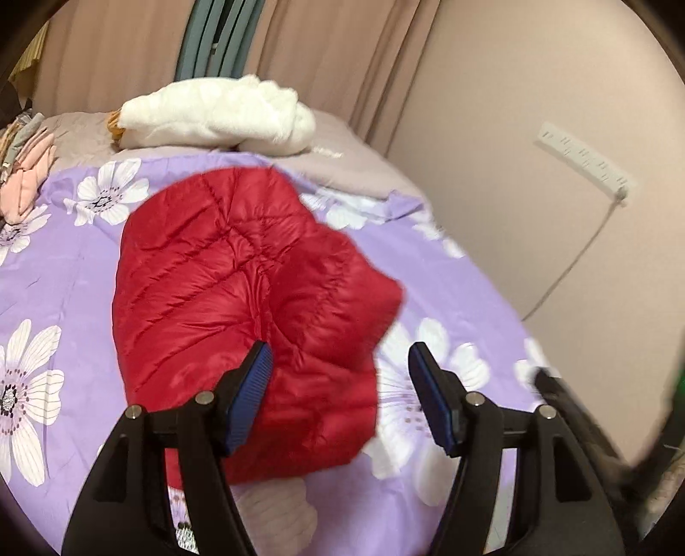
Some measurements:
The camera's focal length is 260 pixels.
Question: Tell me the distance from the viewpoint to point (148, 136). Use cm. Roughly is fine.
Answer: 44 cm

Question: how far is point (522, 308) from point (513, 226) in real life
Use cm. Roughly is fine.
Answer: 29 cm

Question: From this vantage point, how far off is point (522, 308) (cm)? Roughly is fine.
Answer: 77 cm

